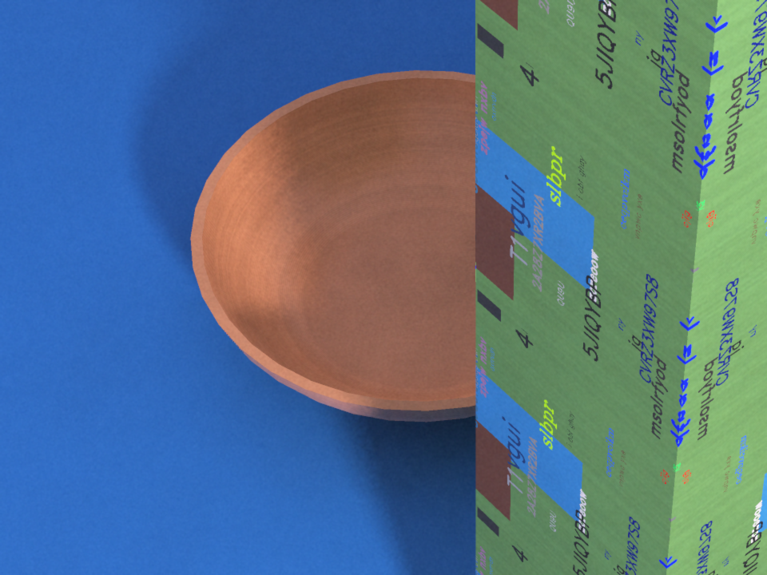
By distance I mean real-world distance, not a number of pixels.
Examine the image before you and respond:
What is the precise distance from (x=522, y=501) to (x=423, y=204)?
21.8cm

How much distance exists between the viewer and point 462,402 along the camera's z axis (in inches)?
26.28

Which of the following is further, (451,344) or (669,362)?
(451,344)

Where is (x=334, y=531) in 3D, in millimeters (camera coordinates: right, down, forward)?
(-12, 61, 679)

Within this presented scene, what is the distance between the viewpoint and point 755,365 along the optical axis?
47.5 centimetres

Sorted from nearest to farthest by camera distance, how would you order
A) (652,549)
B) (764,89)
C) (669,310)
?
1. (764,89)
2. (669,310)
3. (652,549)

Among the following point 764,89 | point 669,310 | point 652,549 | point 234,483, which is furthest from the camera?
point 234,483

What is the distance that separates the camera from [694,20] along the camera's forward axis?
1.321 ft

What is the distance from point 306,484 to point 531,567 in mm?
147

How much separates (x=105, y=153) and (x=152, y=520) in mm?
130

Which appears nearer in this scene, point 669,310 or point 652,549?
point 669,310

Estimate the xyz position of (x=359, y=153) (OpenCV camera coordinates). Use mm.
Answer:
(-7, -37, 747)

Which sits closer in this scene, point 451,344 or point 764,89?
point 764,89

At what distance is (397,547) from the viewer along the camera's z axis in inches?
26.60

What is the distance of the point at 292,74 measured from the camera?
2.584 feet

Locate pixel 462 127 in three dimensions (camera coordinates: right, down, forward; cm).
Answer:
(2.2, -4.4, 74.6)

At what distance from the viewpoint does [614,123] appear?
436 millimetres

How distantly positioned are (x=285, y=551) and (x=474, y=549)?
0.05 metres

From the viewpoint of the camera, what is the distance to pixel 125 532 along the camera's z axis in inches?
26.80

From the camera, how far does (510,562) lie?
0.56 m

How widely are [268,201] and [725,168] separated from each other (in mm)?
319

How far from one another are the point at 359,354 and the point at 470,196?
62mm

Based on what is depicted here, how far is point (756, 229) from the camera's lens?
0.45 meters
